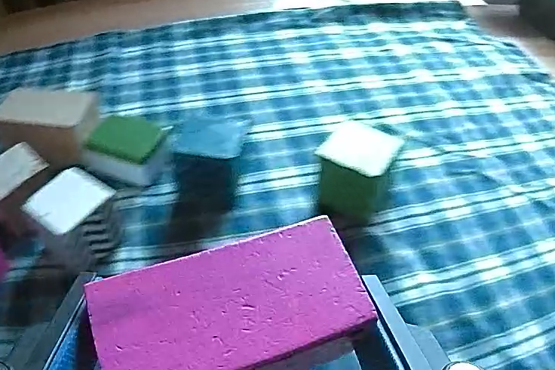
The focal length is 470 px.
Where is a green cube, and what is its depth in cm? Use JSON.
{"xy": [357, 155], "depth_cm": 19.7}
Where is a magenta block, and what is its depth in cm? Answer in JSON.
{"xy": [197, 330], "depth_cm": 8.8}
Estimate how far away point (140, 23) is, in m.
0.387
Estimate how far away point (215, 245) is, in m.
0.203
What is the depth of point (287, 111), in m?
0.273
